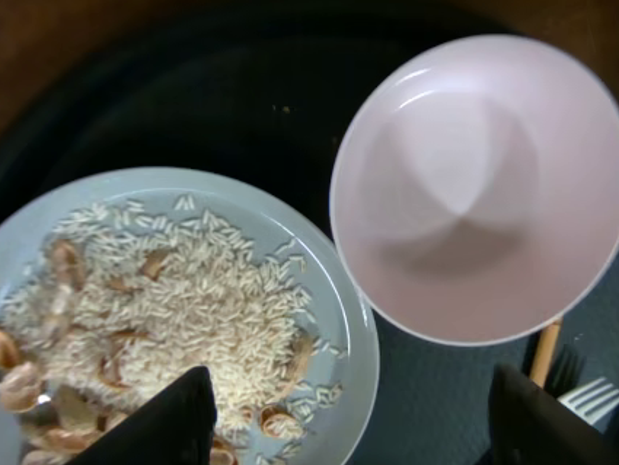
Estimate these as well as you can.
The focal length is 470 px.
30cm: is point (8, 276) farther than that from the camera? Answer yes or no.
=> no
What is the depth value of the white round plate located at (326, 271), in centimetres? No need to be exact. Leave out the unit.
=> 23
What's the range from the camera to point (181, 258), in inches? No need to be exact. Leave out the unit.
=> 9
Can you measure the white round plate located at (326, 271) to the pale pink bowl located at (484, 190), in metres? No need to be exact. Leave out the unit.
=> 0.08
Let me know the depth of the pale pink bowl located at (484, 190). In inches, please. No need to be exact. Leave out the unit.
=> 9
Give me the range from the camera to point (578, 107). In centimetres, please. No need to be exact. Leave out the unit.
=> 18
